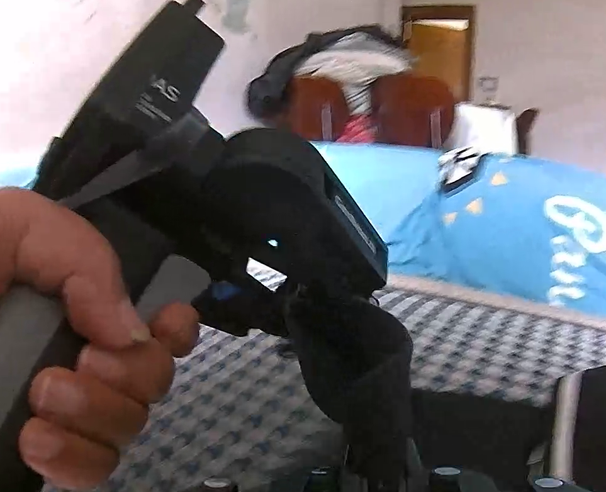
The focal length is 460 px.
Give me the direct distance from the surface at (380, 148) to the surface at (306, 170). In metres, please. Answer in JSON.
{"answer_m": 0.501}

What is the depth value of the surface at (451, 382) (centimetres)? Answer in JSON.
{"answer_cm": 34.4}

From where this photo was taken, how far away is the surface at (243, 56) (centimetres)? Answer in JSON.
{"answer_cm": 192.5}

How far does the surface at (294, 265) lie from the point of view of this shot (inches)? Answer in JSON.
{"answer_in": 7.3}

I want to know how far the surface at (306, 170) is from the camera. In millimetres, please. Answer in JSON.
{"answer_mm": 155}

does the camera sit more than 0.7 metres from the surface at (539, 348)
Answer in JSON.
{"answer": false}

